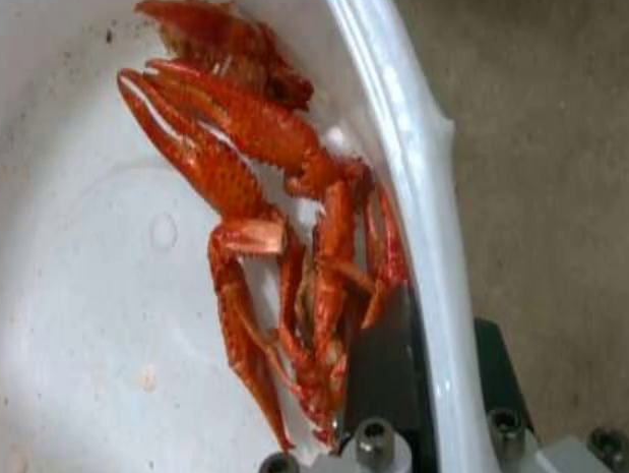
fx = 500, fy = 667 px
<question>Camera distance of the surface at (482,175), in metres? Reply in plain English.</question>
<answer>The range from the camera to the surface at (482,175) is 0.69 metres.</answer>
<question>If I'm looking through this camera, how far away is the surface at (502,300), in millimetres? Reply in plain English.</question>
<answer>The surface at (502,300) sits 684 millimetres from the camera.</answer>
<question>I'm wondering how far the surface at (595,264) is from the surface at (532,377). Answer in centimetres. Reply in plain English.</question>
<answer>The distance from the surface at (532,377) to the surface at (595,264) is 15 centimetres.</answer>
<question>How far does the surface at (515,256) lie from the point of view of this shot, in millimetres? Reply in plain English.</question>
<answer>Looking through the camera, the surface at (515,256) is about 672 millimetres away.</answer>
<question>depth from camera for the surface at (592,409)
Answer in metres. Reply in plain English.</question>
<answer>In camera coordinates, the surface at (592,409) has a depth of 0.63 metres.</answer>
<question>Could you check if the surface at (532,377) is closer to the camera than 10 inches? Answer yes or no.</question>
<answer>No.</answer>
